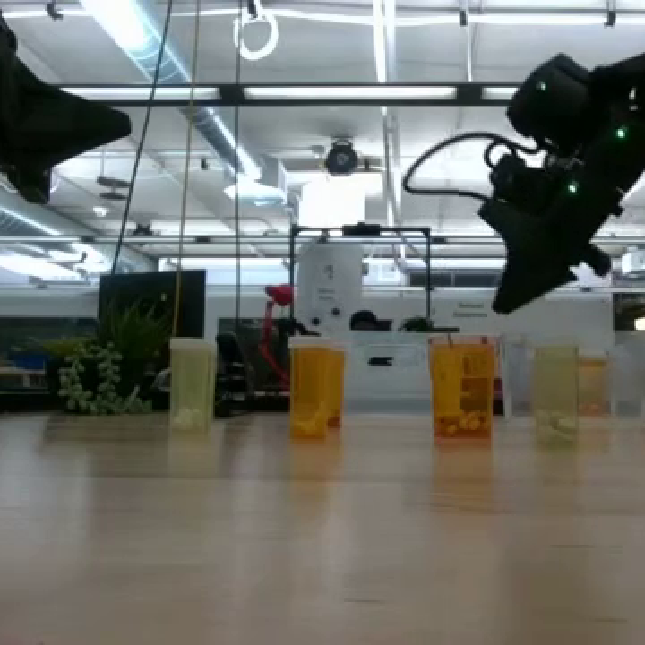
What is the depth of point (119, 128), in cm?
42.7
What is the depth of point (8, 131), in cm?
38.2
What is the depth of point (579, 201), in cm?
50.7
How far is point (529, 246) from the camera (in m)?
0.47
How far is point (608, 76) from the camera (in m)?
0.49
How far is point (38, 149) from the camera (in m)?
0.42
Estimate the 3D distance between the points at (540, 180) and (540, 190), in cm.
1.5
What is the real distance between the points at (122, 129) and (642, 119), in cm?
41.0
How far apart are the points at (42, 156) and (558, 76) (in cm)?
42.2
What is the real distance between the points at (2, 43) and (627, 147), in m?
0.49
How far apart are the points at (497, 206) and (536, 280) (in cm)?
8.9
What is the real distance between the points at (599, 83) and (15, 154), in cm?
46.7
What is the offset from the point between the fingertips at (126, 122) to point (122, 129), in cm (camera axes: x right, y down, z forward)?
-0.3, 0.5, 0.2
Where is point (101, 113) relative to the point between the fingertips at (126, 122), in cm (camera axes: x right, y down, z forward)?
-1.1, -0.1, -1.5
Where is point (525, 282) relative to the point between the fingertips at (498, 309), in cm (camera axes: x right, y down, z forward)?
1.7, -2.4, -4.4
